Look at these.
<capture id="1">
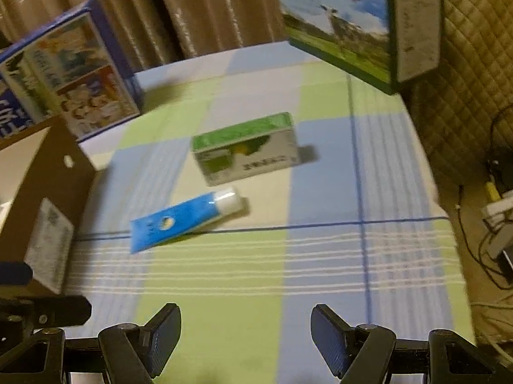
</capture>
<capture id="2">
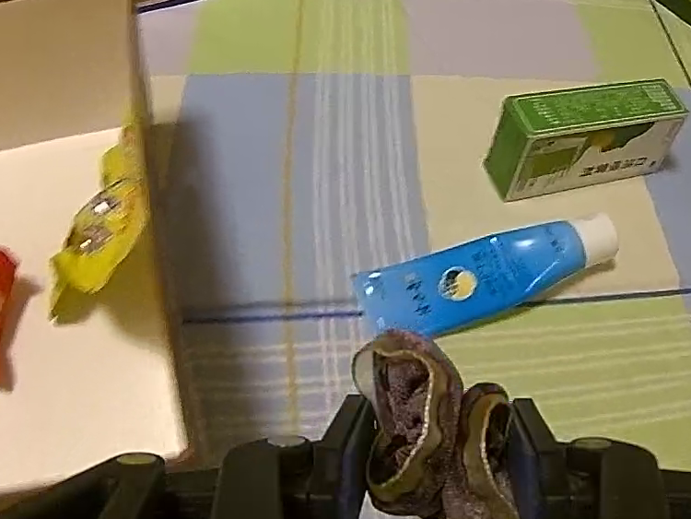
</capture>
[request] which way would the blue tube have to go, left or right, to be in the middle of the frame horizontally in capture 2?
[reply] left
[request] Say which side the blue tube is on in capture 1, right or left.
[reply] left
